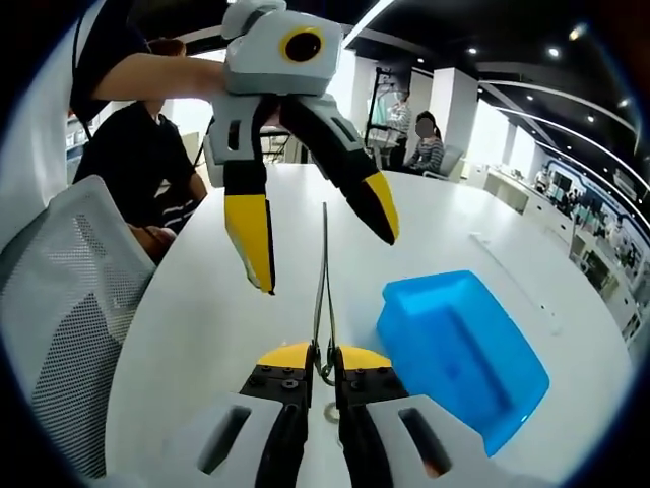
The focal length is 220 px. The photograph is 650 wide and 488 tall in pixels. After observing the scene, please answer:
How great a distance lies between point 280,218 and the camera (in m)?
0.360

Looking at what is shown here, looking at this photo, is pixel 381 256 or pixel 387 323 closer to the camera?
pixel 387 323

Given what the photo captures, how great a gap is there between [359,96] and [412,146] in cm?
200.2

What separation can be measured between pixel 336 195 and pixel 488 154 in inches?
215.80

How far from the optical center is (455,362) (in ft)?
0.526

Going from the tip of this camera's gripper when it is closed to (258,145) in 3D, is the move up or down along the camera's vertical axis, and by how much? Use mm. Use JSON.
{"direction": "up", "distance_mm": 121}

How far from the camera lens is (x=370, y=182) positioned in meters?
0.137

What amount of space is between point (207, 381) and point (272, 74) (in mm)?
228

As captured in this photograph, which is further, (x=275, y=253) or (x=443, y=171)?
(x=443, y=171)

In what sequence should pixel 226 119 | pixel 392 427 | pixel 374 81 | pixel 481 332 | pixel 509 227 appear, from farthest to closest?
pixel 374 81 → pixel 509 227 → pixel 481 332 → pixel 226 119 → pixel 392 427

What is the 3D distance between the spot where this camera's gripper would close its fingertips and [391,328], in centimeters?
6.5

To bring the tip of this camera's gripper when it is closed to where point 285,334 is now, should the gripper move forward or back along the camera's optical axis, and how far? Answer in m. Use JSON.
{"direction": "forward", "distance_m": 0.056}

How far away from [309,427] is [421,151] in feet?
7.749

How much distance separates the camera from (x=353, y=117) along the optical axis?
3.551 m

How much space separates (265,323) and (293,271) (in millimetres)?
80

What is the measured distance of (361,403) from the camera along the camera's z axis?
0.188ft

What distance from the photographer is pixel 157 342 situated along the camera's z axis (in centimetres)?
14.3

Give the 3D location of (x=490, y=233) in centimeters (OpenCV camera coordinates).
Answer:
(41.2, -3.9, 42.5)

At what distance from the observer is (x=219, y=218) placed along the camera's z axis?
34.0 cm

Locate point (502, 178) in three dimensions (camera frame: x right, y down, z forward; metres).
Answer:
(2.504, -1.001, 2.167)

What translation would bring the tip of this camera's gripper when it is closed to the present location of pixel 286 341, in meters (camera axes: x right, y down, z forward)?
(-0.039, 0.020, 0.051)

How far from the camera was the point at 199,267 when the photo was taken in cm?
23.5

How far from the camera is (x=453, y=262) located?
11.96 inches

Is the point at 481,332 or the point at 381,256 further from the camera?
the point at 381,256

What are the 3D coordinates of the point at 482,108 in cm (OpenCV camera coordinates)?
(359.5, -322.5, 311.7)

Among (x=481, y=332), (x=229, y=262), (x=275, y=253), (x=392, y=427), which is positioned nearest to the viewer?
(x=392, y=427)

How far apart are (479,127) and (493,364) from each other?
544.5cm
